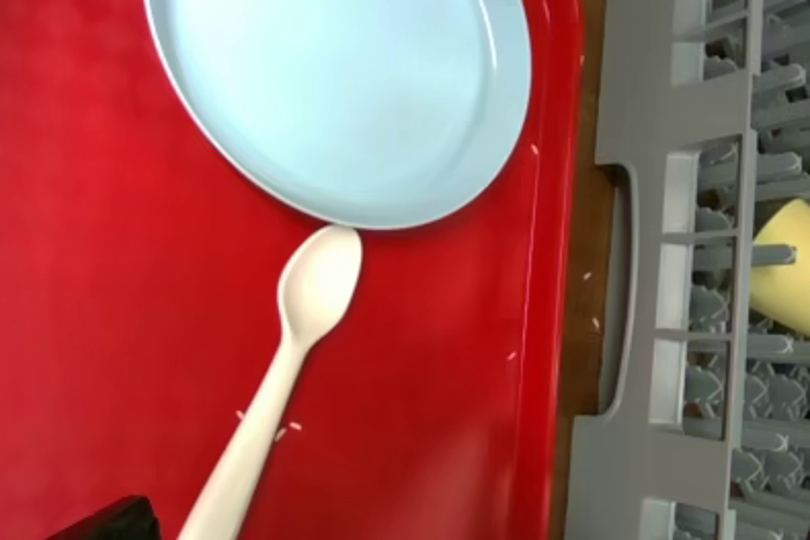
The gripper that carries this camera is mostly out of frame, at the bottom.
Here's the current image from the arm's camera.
Q: how far left-right is the white spoon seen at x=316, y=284 relative to the hand
A) right by 75 mm B) left by 75 mm
A: B) left by 75 mm
Q: What's the left/right, up/down, in/out move that gets the jaws onto the light-blue plate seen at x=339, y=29?
A) right by 70 mm, then up by 47 mm, then forward by 259 mm B) left by 70 mm, then down by 47 mm, then forward by 259 mm C) right by 70 mm, then down by 47 mm, then forward by 259 mm D) left by 70 mm, then up by 47 mm, then forward by 259 mm
A: D) left by 70 mm, then up by 47 mm, then forward by 259 mm
Q: Camera distance of the white spoon?
A) 291 mm B) 616 mm
A: A) 291 mm
